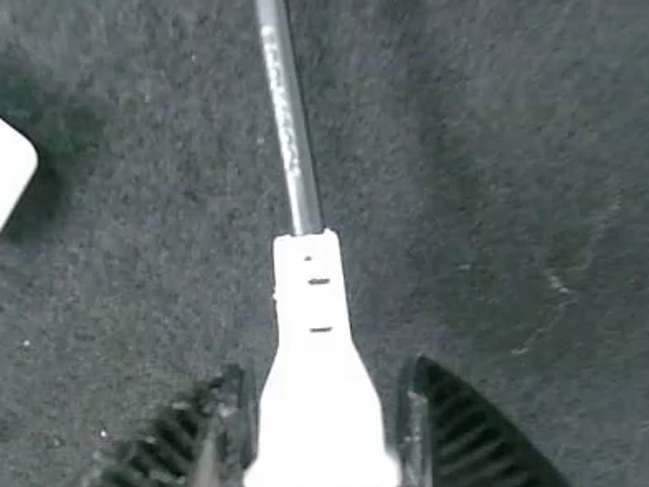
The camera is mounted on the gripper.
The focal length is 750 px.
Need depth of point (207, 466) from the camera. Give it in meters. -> Approximately 0.106 m.
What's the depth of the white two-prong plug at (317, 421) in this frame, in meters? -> The white two-prong plug at (317, 421) sits about 0.117 m away.
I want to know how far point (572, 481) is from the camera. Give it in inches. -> Depth: 6.9 in.
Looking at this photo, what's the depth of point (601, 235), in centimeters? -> I'd estimate 14.9 cm.
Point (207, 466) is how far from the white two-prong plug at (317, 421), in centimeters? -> Around 2.0 cm.
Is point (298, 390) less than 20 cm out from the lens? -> Yes
